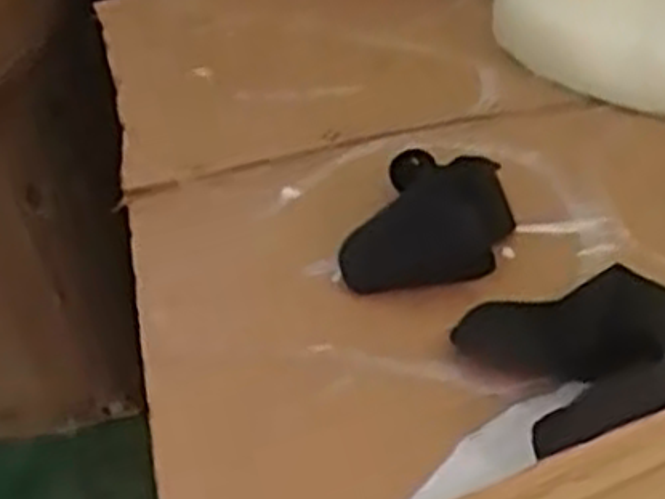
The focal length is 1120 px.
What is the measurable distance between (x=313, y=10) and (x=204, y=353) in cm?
40.0

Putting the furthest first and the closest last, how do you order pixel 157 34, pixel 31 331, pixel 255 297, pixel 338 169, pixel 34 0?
1. pixel 31 331
2. pixel 34 0
3. pixel 157 34
4. pixel 338 169
5. pixel 255 297

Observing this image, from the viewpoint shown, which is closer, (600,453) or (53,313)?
(600,453)

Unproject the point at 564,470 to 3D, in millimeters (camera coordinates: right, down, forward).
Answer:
(126, 120, 609)

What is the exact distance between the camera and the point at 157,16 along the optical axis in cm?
101.8

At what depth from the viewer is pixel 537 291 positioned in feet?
2.37

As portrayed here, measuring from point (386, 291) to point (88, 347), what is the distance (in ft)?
2.44

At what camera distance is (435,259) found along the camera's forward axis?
762 millimetres

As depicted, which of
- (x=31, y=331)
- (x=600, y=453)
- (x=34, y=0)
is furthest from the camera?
(x=31, y=331)

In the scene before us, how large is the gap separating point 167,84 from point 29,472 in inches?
29.84

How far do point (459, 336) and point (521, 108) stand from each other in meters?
0.25

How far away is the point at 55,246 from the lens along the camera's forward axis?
1.36 m

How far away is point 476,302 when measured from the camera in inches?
28.63

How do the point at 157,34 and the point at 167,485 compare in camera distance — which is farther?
the point at 157,34

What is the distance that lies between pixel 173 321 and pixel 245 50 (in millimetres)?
307

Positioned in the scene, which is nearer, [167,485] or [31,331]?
[167,485]

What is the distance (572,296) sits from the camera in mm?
713

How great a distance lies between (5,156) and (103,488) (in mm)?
466

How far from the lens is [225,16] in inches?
40.10

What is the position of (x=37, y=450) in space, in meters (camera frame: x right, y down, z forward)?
(-0.380, 0.258, 1.510)

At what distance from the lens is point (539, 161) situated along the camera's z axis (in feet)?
2.71

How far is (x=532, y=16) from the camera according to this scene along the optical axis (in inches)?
36.69

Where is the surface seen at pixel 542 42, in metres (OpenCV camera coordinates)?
(0.179, -0.176, 0.935)
